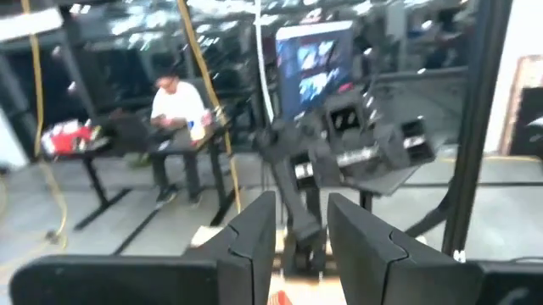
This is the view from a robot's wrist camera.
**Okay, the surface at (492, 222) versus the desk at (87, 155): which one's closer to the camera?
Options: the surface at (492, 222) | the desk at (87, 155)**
the surface at (492, 222)

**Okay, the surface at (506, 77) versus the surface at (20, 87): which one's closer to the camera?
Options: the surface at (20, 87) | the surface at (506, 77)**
the surface at (506, 77)

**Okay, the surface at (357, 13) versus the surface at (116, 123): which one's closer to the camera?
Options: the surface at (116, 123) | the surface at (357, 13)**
the surface at (116, 123)

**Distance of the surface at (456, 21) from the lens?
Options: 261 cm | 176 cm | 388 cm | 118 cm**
261 cm

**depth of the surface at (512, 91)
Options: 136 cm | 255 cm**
255 cm

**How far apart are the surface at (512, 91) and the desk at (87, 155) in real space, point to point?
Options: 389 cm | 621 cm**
389 cm

